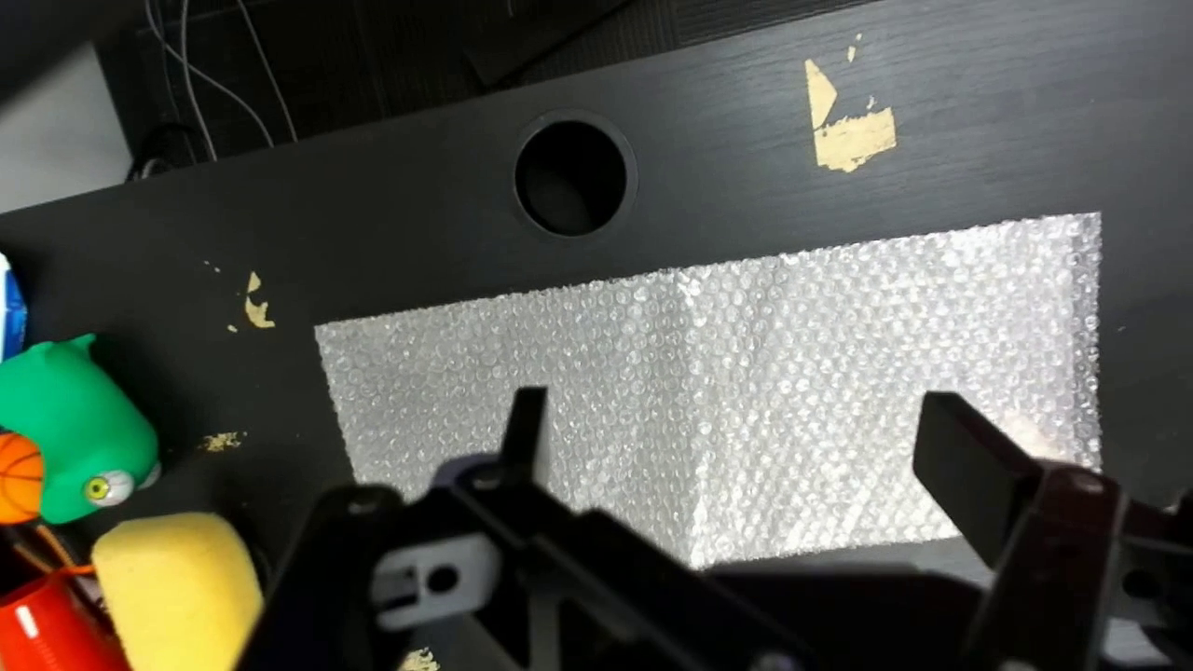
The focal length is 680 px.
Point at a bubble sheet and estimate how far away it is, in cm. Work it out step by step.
Location: (739, 374)
Edges: (353, 467), (1095, 362)
Span in pixels = √((1095 - 353)² + (467 - 362)²) = 749 px
Physical span ≈ 51.8 cm
Depth = focal length · physical span / span in pixels = 680 · 51.8 / 749 = 47.0 cm
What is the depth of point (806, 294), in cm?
45.1
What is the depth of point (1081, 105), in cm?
42.2
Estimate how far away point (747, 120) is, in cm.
43.5
